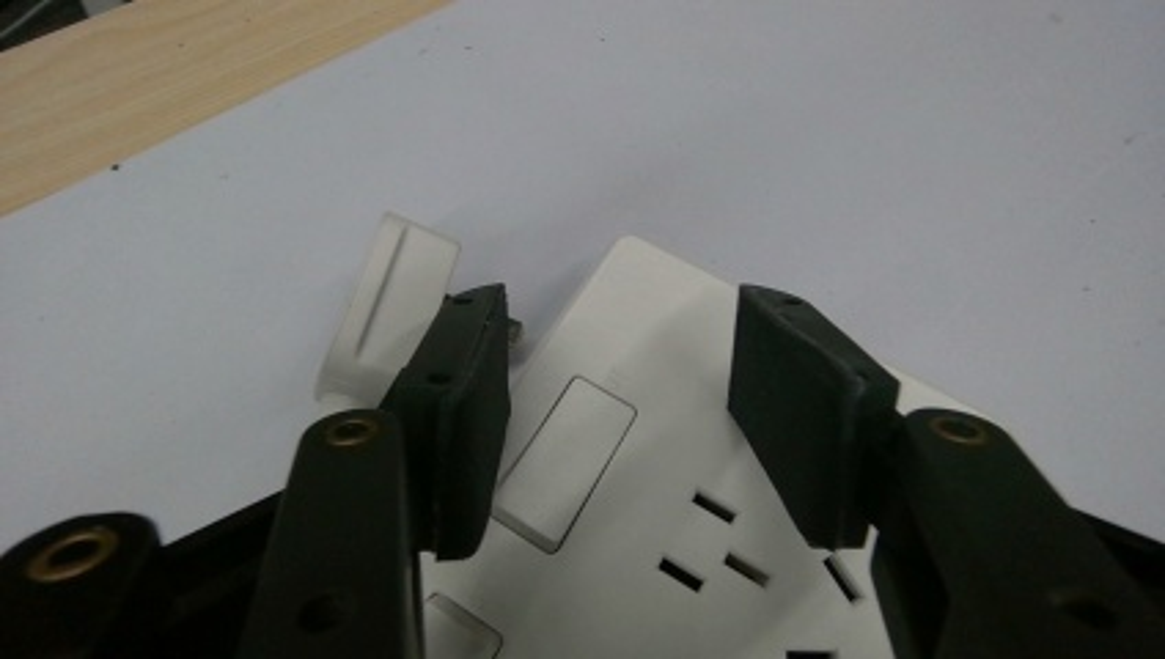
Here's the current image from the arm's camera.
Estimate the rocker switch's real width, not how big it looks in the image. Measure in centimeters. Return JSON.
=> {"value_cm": 1.3}
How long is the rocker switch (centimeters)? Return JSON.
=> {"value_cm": 2.9}
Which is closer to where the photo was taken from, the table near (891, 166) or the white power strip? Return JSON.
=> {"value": "white power strip"}
